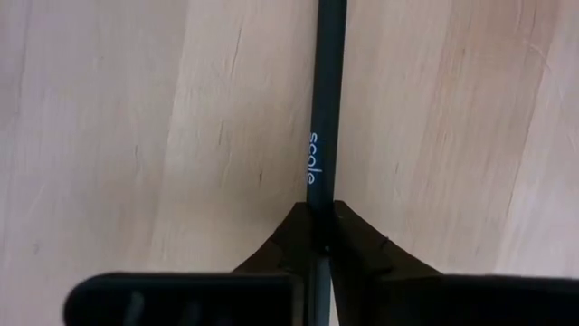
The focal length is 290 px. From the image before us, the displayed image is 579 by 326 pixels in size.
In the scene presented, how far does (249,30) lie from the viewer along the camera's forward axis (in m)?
0.102

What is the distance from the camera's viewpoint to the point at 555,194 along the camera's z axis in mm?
126

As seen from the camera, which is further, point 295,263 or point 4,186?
point 4,186

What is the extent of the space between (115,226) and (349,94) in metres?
0.096

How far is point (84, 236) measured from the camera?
0.330ft

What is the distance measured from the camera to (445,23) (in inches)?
4.39

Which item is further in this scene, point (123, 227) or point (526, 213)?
point (526, 213)

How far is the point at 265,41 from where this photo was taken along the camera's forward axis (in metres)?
0.103

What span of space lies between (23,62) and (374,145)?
0.400 ft

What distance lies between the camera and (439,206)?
0.119m

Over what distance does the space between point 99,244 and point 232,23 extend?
0.089m

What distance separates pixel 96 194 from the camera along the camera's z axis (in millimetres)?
100

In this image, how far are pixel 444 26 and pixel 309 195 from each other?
83 mm

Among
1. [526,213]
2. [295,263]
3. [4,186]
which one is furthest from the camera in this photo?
[526,213]

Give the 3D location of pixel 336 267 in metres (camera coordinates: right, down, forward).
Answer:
(0.014, 0.031, 0.089)

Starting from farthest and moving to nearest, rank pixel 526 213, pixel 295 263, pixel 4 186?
pixel 526 213, pixel 4 186, pixel 295 263

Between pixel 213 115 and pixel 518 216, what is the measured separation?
133 millimetres

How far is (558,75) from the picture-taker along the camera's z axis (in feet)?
0.395

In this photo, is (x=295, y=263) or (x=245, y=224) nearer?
(x=295, y=263)

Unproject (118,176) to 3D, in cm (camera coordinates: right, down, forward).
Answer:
(-6.0, 0.3, 10.0)

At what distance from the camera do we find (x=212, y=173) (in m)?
0.105

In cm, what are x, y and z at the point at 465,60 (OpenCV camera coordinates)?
(6.8, -4.2, 11.4)

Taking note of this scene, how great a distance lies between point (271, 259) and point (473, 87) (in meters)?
0.106
